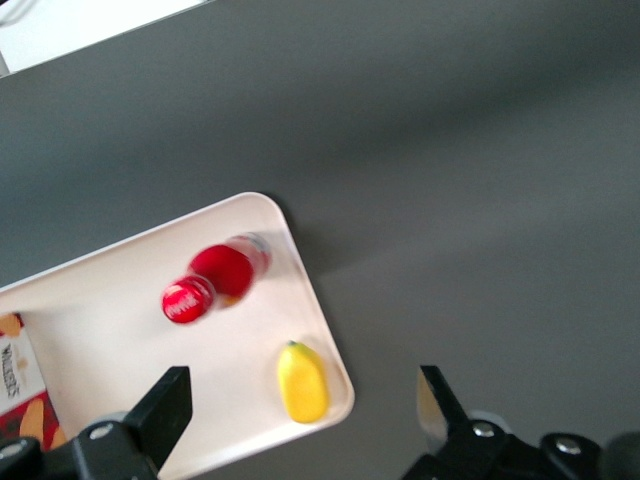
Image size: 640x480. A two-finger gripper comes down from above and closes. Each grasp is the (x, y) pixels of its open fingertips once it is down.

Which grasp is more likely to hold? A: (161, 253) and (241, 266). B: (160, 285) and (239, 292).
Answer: B

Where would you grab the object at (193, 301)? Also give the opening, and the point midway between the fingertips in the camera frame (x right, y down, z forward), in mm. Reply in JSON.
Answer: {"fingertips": [[176, 262], [222, 320]], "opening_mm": 50, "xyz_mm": [-85, 35, 261]}

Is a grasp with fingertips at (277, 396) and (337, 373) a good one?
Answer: Yes

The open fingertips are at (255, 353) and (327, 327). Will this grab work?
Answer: No

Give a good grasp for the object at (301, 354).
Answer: [[273, 382], [335, 367]]

